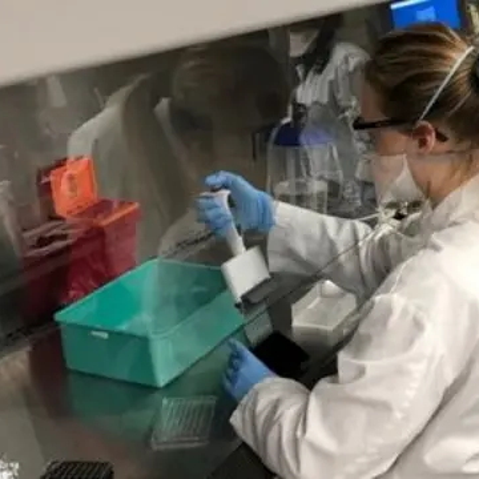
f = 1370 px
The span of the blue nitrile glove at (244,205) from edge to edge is 11cm.
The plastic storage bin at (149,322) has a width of 20cm.
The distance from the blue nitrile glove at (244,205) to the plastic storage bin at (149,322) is 34cm.
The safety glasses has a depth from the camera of 222cm.
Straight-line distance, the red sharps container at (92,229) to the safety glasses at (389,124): 64cm.
